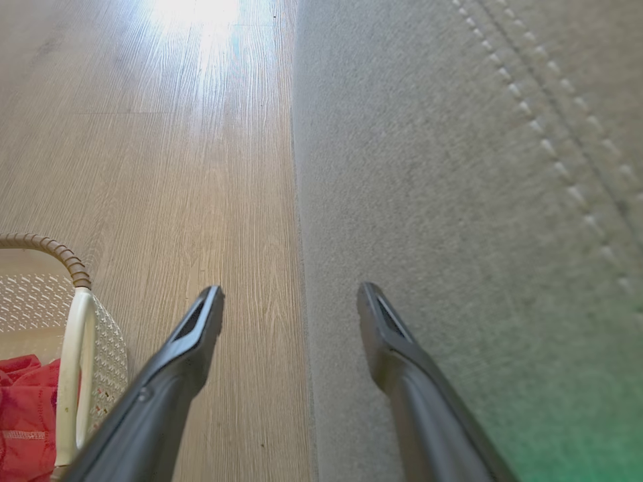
nearer to lens (the spot at pixel [65, 209] / the spot at pixel [41, 74])	the spot at pixel [65, 209]
the wooden floor at [179, 168] distance from lens	47.8 cm
lens-to-spot at pixel [170, 233] distance	42.2 cm
nearer to lens (the spot at pixel [140, 175] / the spot at pixel [126, 359])	the spot at pixel [126, 359]
the spot at pixel [181, 276] range from camera	39.4 cm
the spot at pixel [151, 266] distance from viewpoint	39.7 cm
